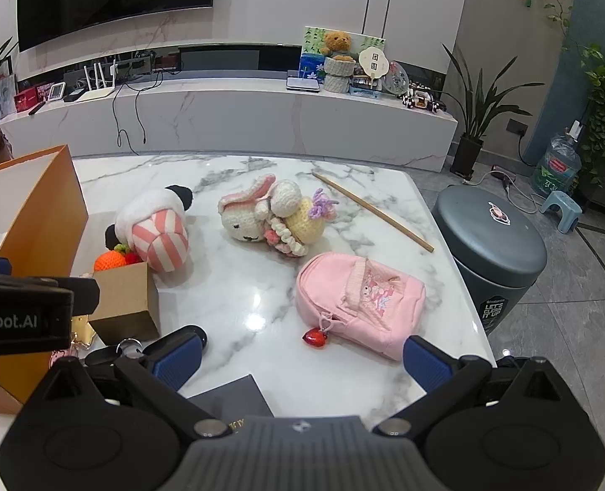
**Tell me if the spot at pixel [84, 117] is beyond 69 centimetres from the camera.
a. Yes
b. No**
a.

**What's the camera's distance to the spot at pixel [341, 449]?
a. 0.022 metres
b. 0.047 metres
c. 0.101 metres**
b.

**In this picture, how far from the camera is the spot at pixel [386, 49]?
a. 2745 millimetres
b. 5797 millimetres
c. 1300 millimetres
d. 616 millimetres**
c.

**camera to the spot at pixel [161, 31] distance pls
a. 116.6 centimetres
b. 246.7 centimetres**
a.

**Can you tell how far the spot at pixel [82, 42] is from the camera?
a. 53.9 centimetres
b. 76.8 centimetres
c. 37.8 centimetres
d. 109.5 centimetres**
d.

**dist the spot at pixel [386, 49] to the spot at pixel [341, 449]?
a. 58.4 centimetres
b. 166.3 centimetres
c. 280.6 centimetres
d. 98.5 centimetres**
b.

